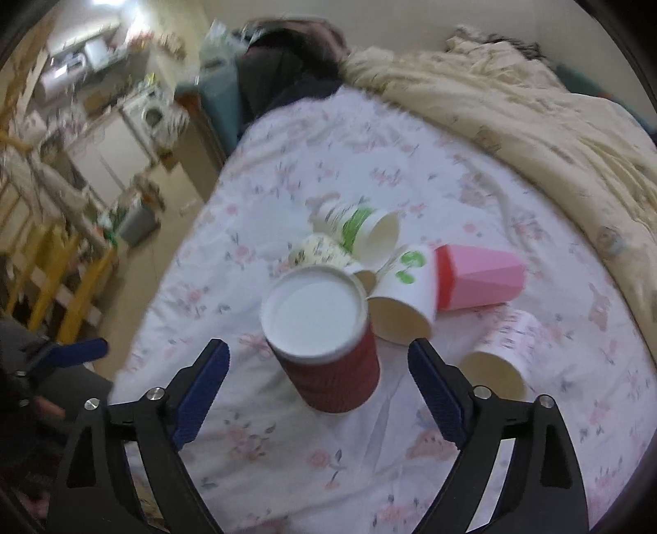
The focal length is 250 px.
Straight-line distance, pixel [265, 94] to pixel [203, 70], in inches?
14 inches.
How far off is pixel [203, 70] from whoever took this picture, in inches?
25 inches.
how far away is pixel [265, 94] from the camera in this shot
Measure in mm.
598 millimetres.
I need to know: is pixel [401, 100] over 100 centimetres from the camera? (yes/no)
No.
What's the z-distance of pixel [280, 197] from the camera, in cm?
39 centimetres.
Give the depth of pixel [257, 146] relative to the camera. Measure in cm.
49 centimetres.
